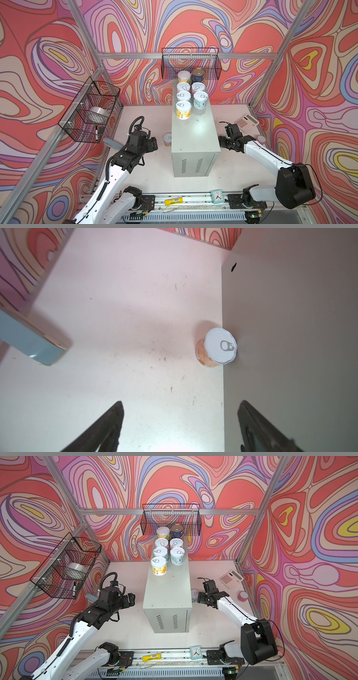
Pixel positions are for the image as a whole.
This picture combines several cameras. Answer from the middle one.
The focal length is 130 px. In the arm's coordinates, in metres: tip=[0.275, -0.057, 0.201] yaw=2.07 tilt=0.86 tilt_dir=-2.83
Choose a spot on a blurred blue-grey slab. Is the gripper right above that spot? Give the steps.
Blurred blue-grey slab: at (33, 342)
Spot straight below the gripper: (159, 397)
Gap right in the picture ≈ -0.220 m
Gap up in the picture ≈ 0.086 m
Picture right, in the arm's axes = (cos(yaw), sin(yaw)) = (cos(2.07), sin(2.07)) = (-0.479, 0.878)
Picture up, in the arm's axes = (-sin(yaw), cos(yaw)) = (-0.878, -0.479)
Move = gap right × picture right + gap up × picture up = -0.220 × (-0.479, 0.878) + 0.086 × (-0.878, -0.479) = (0.030, -0.234) m
Goal = tip + move = (0.275, -0.057) + (0.030, -0.234) = (0.305, -0.291) m
Length of the move = √(0.030² + (-0.234)²) = 0.236 m
Lined up (within 0.02 m)? 0.236 ≥ 0.02, so no
